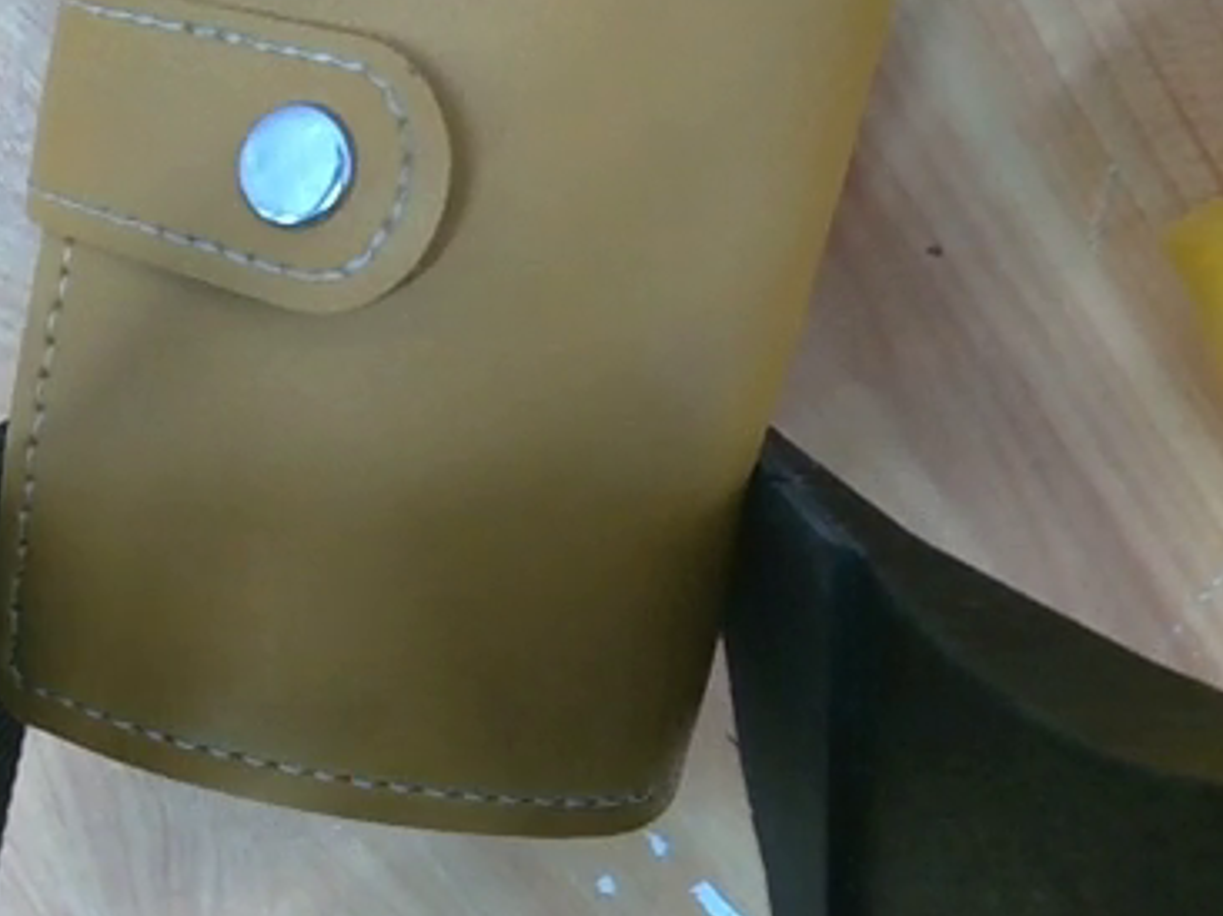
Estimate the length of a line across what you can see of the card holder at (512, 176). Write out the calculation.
True size: about 6.4 cm
Endpoints: (48, 84), (825, 239)
Size in pixels = sqrt((825 - 48)^2 + (239 - 84)^2) = 792 px
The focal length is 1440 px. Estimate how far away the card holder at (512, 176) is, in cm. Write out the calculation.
Depth = focal length * true size / size in pixels = 1440 * 6.4 / 792 = 11.6 cm
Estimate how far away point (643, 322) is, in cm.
11.2
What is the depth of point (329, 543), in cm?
11.2
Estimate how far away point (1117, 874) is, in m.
0.06
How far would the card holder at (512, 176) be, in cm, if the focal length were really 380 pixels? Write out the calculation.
Depth = focal length * true size / size in pixels = 380 * 6.4 / 792 = 3.1 cm
